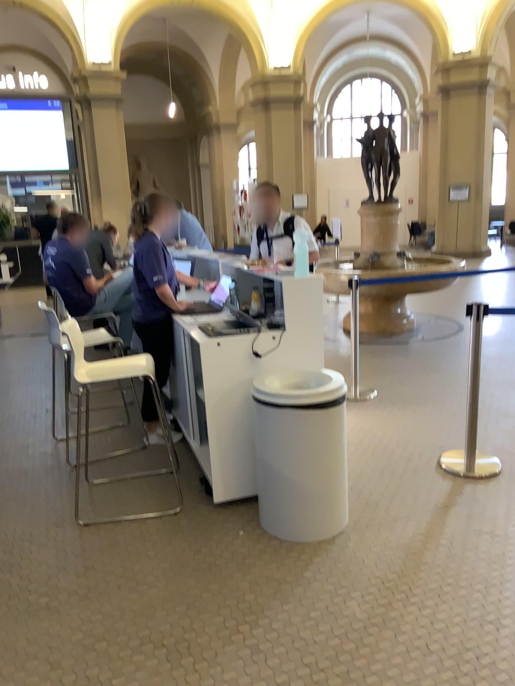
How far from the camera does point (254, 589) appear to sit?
2.34 meters

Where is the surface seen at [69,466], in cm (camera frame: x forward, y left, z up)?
(357, 118, -79)

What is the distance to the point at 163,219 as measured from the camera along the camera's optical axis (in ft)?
11.8

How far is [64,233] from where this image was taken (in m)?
4.43

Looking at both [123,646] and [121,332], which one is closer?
[123,646]

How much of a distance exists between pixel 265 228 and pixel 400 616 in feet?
9.09

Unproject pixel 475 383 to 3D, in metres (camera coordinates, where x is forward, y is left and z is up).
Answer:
(3.16, -1.20, -0.23)

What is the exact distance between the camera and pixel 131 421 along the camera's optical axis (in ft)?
13.8

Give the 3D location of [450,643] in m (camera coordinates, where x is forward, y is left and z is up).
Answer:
(2.02, -0.68, -1.07)

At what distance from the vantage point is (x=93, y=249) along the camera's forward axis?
16.0 ft

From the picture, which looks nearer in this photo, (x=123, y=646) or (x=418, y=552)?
(x=123, y=646)

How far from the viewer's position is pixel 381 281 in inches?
185

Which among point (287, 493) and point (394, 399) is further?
point (394, 399)

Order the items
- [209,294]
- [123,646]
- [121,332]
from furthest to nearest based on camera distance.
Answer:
[121,332]
[209,294]
[123,646]

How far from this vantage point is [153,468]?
11.5ft

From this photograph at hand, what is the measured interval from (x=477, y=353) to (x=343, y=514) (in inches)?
47.0

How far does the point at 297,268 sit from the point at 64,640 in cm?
198

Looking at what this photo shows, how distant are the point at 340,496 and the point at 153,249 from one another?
5.97 ft

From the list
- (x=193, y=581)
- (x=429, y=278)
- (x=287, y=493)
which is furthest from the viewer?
(x=429, y=278)

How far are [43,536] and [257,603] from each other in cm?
120

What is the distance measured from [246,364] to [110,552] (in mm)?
1109

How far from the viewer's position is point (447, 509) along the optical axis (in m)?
2.86

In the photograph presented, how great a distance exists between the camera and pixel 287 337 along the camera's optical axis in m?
3.02
